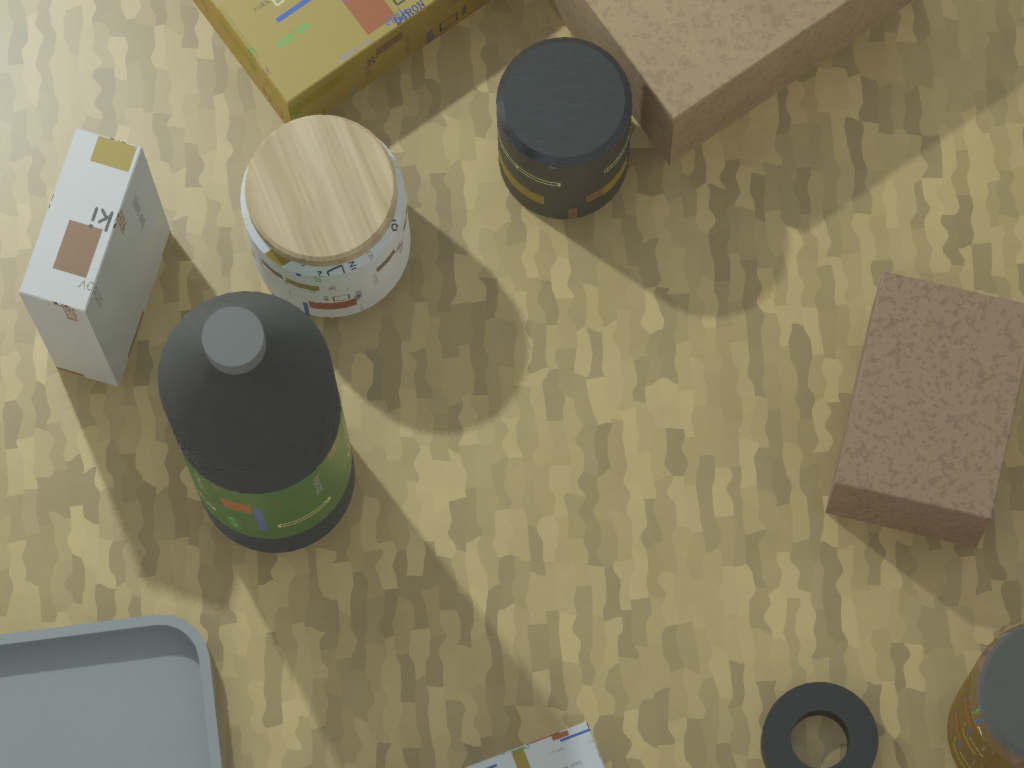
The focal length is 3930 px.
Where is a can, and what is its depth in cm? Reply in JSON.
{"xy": [563, 127], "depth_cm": 213.0}
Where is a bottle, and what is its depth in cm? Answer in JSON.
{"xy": [258, 420], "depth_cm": 194.1}
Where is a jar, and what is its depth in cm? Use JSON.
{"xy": [326, 215], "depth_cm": 211.7}
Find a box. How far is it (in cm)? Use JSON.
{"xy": [96, 257], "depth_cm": 205.9}
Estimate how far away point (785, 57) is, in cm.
219.0
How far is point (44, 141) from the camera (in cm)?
224.6
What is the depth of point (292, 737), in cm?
216.3
